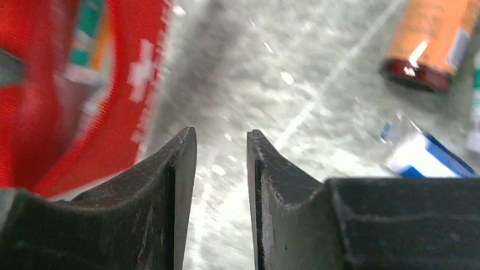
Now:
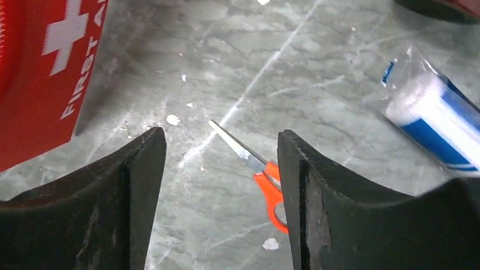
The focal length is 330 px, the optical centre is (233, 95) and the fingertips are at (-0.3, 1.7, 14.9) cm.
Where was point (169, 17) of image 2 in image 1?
[217, 92]
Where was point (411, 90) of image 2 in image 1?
[403, 145]
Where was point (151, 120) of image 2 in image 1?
[201, 170]
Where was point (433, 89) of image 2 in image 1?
[420, 144]
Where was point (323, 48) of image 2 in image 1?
[334, 114]
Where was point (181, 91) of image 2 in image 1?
[225, 147]
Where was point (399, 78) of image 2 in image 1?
[395, 136]
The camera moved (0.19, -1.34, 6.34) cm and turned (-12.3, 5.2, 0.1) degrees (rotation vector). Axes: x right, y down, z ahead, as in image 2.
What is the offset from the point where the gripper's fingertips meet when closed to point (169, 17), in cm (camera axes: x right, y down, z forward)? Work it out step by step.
In image 1: (217, 92)
Lens distortion: small
With the camera's turn undone = (217, 92) rotated by (12.3, -5.2, -0.1) degrees = (186, 20)
Parallax in x = 186 - 169 = 17 px
Pixels from centre = 186 - 233 = -47 px
Depth = (focal length * move right - pixels from centre * move ahead) / parallax = (330 * 0.19 - (-47) * 6.34) / 17 = (62.7 - (-297.98)) / 17 = 360.68 / 17 = 21.2 cm
Right of the camera = (x - centre x) * depth / focal length = (169 - 233) * 21.2 / 330 = -4.1 cm
Down from the camera = (y - centre y) * depth / focal length = (17 - 95) * 21.2 / 330 = -5.0 cm
Offset = (right, down, depth) - fingertips = (-4.1, -5.0, 21.2) - (-0.3, 1.7, 14.9) = (-3.8, -6.7, 6.3) cm
Between the fingers? no
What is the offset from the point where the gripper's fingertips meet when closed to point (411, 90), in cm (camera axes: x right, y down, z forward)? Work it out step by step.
In image 1: (403, 145)
Lens distortion: small
With the camera's turn undone = (403, 145) rotated by (12.3, -5.2, -0.1) degrees = (365, 73)
Parallax in x = 365 - 411 = -46 px
Pixels from centre = 365 - 233 = 132 px
Depth = (focal length * move right - pixels from centre * move ahead) / parallax = (330 * 0.19 - 132 * 6.34) / (-46) = (62.7 - 836.88) / (-46) = -774.18 / (-46) = 16.8 cm
Right of the camera = (x - centre x) * depth / focal length = (411 - 233) * 16.8 / 330 = 9.1 cm
Down from the camera = (y - centre y) * depth / focal length = (90 - 95) * 16.8 / 330 = -0.3 cm
Offset = (right, down, depth) - fingertips = (9.1, -0.3, 16.8) - (-0.3, 1.7, 14.9) = (9.4, -2.0, 1.9) cm
Between the fingers? no
